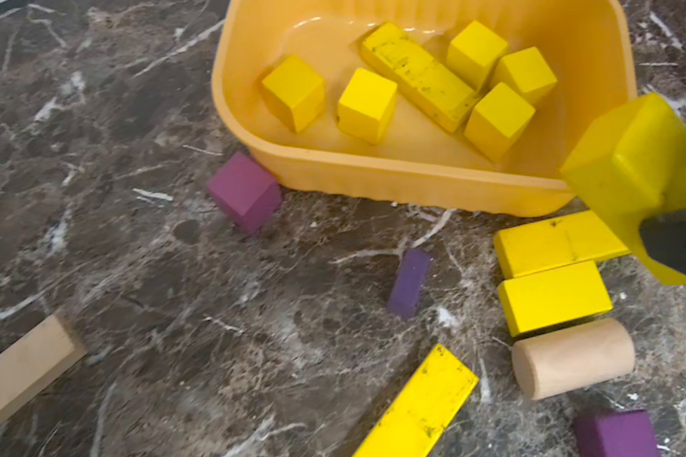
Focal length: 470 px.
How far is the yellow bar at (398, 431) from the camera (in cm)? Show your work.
Real span ~ 2.9 cm
Opposite edges: (381, 419), (428, 453)
Span in pixels = sqrt((428 - 381)**2 + (453 - 419)**2) = 58 px
Distance = focal length * real span / span in pixels = 470 * 2.9 / 58 = 23.5 cm
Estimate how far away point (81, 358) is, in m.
0.27
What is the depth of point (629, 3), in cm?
39.4
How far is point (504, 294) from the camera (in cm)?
28.5
